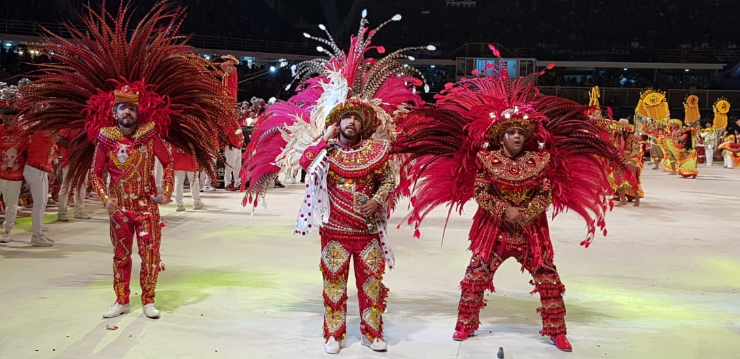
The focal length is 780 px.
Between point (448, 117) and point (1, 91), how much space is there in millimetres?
6288

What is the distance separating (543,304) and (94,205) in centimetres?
843

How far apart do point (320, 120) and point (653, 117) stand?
15.2 metres

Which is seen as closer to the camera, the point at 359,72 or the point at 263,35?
the point at 359,72

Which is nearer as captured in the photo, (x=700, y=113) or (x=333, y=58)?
(x=333, y=58)

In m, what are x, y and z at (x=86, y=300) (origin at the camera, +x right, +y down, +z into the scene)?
(-2.15, 0.92, 5.86)

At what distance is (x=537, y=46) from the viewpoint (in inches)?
1286

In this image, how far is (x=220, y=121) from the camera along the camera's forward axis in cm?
588

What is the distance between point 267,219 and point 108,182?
205 inches

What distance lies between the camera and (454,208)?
1205cm

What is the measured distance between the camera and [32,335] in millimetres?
4925

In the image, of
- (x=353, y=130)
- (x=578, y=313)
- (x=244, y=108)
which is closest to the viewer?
(x=353, y=130)

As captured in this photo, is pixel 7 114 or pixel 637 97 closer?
pixel 7 114

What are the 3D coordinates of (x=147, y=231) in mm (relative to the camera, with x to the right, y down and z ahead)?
(-1548, 363, 5362)

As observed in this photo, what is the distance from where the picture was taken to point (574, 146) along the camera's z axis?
199 inches

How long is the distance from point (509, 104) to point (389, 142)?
853 millimetres

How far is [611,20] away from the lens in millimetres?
33701

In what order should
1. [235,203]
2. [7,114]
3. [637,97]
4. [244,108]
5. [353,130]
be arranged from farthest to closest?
1. [637,97]
2. [244,108]
3. [235,203]
4. [7,114]
5. [353,130]

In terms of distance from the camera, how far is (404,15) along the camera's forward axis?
3405 centimetres

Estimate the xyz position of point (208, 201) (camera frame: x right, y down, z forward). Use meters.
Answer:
(-2.60, 0.35, 12.44)

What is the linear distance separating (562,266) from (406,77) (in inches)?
122

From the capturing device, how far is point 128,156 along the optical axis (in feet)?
17.3

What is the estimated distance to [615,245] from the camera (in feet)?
29.2
